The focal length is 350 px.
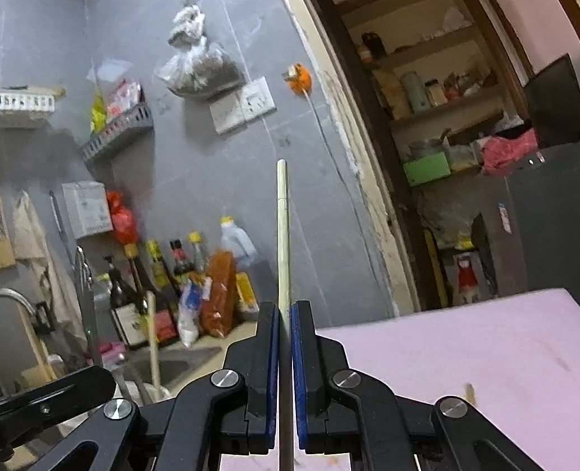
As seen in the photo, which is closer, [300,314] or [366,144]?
[300,314]

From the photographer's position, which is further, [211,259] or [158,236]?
[158,236]

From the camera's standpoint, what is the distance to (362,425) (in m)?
0.066

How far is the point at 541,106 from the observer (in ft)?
3.586

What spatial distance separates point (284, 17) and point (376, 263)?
635 millimetres

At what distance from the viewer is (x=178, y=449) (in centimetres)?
5.6

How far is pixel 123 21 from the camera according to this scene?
0.924 m

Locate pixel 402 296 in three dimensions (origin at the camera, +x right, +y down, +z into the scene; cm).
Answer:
(25.9, 14.1, 75.3)

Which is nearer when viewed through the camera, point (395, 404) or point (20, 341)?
point (395, 404)

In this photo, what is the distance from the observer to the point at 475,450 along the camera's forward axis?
5.7cm

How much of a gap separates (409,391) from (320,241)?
500 millimetres

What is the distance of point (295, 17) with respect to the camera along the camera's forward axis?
71.8 cm

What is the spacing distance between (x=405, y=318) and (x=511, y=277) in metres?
0.904

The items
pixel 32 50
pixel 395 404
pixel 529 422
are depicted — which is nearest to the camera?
pixel 395 404

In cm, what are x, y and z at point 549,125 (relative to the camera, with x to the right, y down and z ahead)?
(108.1, -43.9, 107.0)

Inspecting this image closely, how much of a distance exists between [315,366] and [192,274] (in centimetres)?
86.4

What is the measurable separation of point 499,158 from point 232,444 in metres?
1.776

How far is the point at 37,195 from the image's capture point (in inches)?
30.44

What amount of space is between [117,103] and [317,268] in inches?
29.57

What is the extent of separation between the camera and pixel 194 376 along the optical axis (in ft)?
1.817

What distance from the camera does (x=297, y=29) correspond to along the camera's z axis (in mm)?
721

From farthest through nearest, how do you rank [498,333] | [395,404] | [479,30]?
[479,30] → [498,333] → [395,404]

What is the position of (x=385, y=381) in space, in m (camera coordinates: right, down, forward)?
(0.111, 0.170, 0.363)
